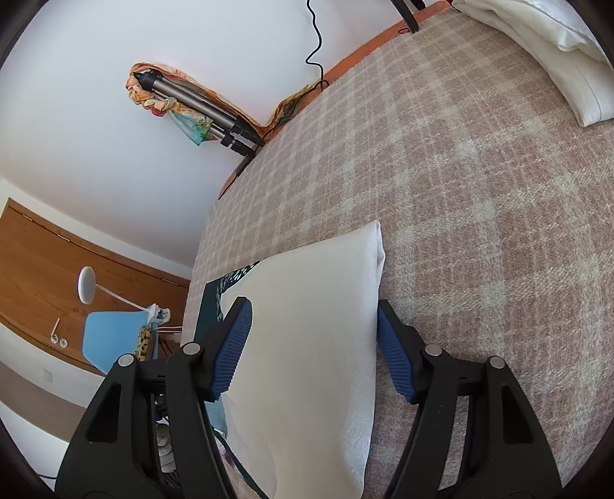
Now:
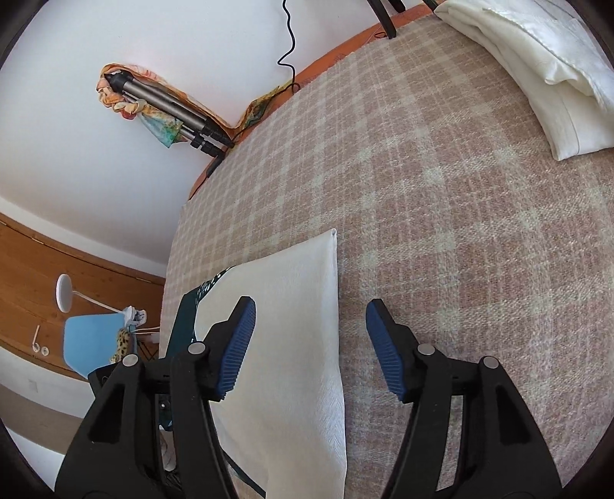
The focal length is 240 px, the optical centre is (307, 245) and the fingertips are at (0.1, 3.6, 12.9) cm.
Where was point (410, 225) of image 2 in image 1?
[446, 197]
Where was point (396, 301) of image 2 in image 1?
[435, 277]
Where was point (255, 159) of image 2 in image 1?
[286, 153]
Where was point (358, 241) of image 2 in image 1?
[393, 218]
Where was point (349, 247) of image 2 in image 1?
[383, 225]
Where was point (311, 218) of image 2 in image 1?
[343, 201]
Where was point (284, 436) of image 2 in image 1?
[299, 440]
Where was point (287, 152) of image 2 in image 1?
[317, 142]
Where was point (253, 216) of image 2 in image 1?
[283, 206]
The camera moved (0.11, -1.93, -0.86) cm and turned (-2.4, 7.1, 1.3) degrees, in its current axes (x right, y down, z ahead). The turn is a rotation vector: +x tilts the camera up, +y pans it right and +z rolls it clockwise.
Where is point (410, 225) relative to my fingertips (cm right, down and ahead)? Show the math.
Same point in image 1: (446, 197)
Lens distortion: too large to triangulate
Depth ≈ 11.9 cm
Right of the camera ≈ 5.5 cm
Down from the camera ≈ -1.1 cm
Offset = (right, down, depth) − fingertips = (5.5, -1.1, 11.9) − (0.1, 3.6, 12.9) = (5.4, -4.7, -1.0) cm
If I closed now, would that point be between the fingertips? no
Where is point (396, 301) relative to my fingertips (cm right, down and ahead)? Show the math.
Same point in image 1: (435, 277)
Lens distortion: significant, but it mostly cancels in the depth
Without the rotation = (435, 277) rotated by (2.4, -7.1, -1.3) degrees = (399, 263)
Disparity in y = 263 − 301 = -38 px
Pixels from centre = 263 − 245 = 18 px
Depth = (focal length × move down − pixels from centre × move ahead) ÷ disparity = (240 × (-1.93) − 18 × (-0.86)) ÷ (-38) = (-463.2 − (-15.48)) ÷ (-38) = -447.72 ÷ (-38) = 11.8 cm
Right of the camera ≈ 4.7 cm
Down from the camera ≈ 2.9 cm
Offset = (right, down, depth) − fingertips = (4.7, 2.9, 11.8) − (0.1, 3.6, 12.9) = (4.6, -0.7, -1.1) cm
If I closed now, would that point be between the fingertips? maybe
